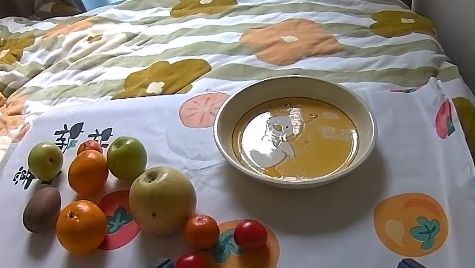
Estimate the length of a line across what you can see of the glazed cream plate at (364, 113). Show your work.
True span ≈ 19.7 cm
Edges: (213, 131), (375, 131)
Span in pixels = 375 - 213 = 162 px
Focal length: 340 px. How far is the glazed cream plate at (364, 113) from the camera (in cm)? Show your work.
Depth = focal length · true span / span in pixels = 340 · 19.7 / 162 = 41.3 cm
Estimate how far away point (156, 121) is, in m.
0.48
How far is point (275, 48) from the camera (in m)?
0.93
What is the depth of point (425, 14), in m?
1.29
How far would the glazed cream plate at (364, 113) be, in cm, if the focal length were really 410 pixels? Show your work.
Depth = focal length · true span / span in pixels = 410 · 19.7 / 162 = 49.9 cm
